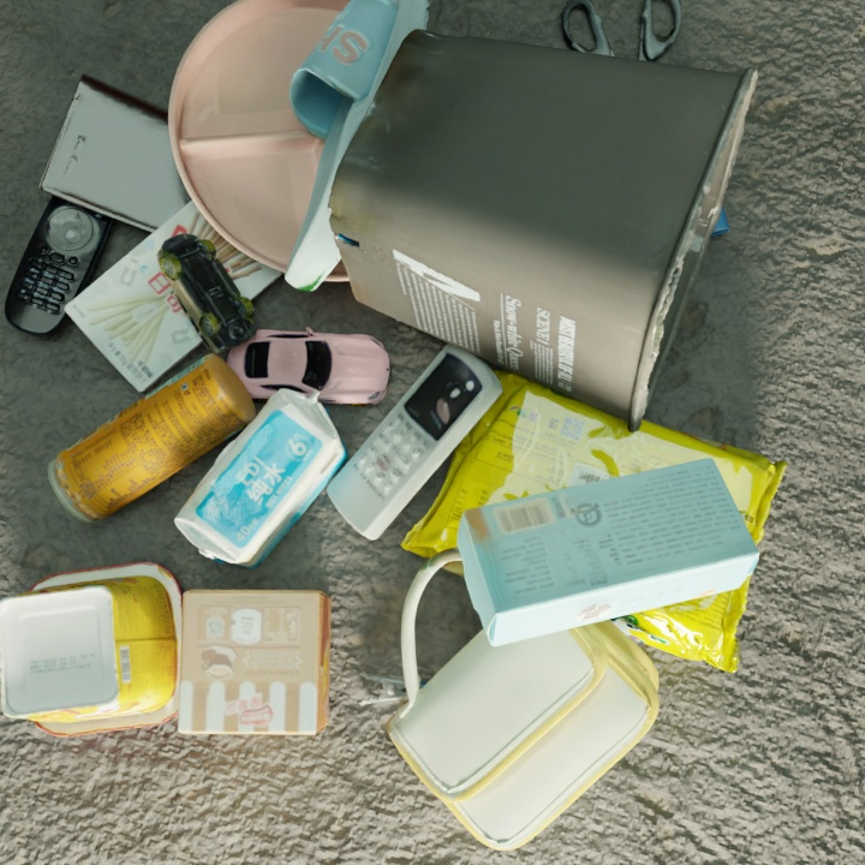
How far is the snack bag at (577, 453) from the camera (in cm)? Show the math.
Edge pixels: (402, 542), (738, 651)
Physical span ~ 25.0 cm
Span in the image = sqrt((738 - 402)**2 + (651 - 542)**2) = 353 px
Focal length ~ 1100 px
Depth = focal length * physical span / span in the image = 1100 * 25.0 / 353 = 77.9 cm
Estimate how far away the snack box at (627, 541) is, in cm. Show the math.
Edge pixels: (465, 583), (741, 516)
Physical span ~ 17.9 cm
Span in the image = sqrt((741 - 465)**2 + (583 - 516)**2) = 284 px
Depth = focal length * physical span / span in the image = 1100 * 17.9 / 284 = 69.3 cm
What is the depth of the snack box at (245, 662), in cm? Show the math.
Edge pixels: (179, 661), (329, 661)
Physical span ~ 10.4 cm
Span in the image = 329 - 179 = 150 px
Depth = focal length * physical span / span in the image = 1100 * 10.4 / 150 = 76.3 cm
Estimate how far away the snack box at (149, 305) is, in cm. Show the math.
Edge pixels: (100, 352), (228, 243)
Physical span ~ 12.6 cm
Span in the image = sqrt((228 - 100)**2 + (352 - 243)**2) = 168 px
Depth = focal length * physical span / span in the image = 1100 * 12.6 / 168 = 82.5 cm
